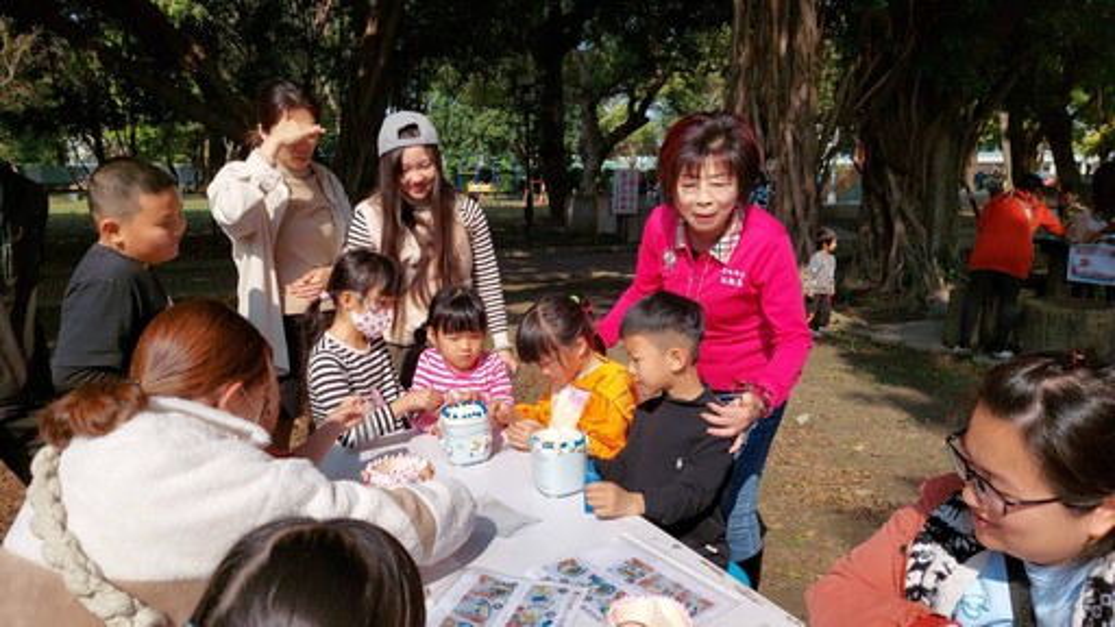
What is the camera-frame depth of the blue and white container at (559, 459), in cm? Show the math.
Edge pixels: (559, 428), (559, 498)
Actual size parallel to the image plane ≈ 17.0 cm
Size in the image = 498 - 428 = 70 px
Focal length ≈ 840 px
Depth = focal length * actual size / size in the image = 840 * 17.0 / 70 = 204.0 cm
